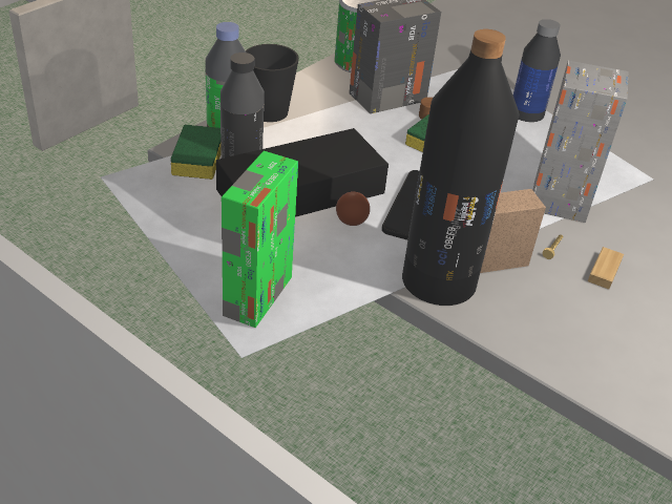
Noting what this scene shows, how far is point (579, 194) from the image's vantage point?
1.102 meters

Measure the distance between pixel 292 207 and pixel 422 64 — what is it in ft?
1.513

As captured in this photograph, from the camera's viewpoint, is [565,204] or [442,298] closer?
[442,298]

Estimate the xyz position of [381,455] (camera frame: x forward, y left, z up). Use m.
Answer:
(1.976, -0.104, -0.465)

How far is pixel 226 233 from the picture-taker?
86.6cm

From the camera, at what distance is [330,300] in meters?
0.978

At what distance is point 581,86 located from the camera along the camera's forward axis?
1.021 m

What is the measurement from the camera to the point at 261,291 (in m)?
0.916

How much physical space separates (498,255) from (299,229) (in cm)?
24.3

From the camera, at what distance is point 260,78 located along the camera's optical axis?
1202mm

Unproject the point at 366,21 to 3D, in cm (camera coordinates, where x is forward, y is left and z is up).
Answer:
(123.0, -4.4, 32.9)

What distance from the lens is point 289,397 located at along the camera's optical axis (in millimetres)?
2083

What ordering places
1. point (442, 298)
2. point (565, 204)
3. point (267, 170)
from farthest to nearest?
point (565, 204)
point (442, 298)
point (267, 170)

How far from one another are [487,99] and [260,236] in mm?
258

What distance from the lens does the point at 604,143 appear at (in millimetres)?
1049

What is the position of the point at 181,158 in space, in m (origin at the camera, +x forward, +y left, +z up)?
(1.123, 0.204, 0.124)

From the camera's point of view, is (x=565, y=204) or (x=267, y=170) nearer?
(x=267, y=170)

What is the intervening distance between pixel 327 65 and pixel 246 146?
1.122 feet

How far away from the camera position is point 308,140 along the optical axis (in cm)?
113.9

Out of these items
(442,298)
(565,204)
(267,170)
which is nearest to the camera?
(267,170)

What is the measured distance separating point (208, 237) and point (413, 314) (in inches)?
10.48

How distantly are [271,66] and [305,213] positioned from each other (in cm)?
29.0
